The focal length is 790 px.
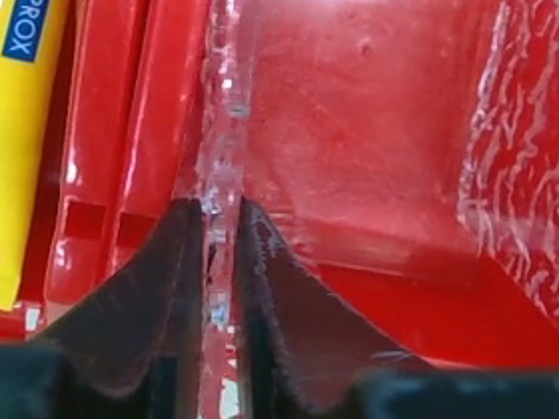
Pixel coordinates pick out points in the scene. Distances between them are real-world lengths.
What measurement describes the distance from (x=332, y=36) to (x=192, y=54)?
88mm

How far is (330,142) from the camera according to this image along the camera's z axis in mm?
226

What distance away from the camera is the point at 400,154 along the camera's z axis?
0.753ft

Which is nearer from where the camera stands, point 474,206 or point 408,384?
point 408,384

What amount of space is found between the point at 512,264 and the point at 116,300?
0.149m

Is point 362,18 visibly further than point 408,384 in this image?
Yes

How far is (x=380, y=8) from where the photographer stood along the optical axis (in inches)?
8.45

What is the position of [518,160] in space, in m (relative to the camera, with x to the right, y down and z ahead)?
(0.062, -0.013, 0.210)

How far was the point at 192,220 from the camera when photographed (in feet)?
0.425

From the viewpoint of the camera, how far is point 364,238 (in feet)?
0.775

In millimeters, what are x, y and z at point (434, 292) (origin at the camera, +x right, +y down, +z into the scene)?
(45, 24, 237)

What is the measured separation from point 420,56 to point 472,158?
0.033 meters

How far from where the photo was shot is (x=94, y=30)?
13.4 cm

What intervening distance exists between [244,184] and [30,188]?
2.62 inches

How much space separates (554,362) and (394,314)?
0.188 meters

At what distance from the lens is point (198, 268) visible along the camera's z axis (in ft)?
0.373

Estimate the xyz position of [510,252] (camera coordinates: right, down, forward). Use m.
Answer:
(0.062, 0.011, 0.219)

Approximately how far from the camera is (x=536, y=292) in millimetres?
208

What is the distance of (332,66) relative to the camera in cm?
21.8

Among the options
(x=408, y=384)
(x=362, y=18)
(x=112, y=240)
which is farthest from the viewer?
(x=362, y=18)

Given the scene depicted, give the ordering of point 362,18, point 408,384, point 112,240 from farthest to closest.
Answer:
point 362,18 > point 112,240 > point 408,384

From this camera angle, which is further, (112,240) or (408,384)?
(112,240)

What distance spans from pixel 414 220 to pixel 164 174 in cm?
11.2
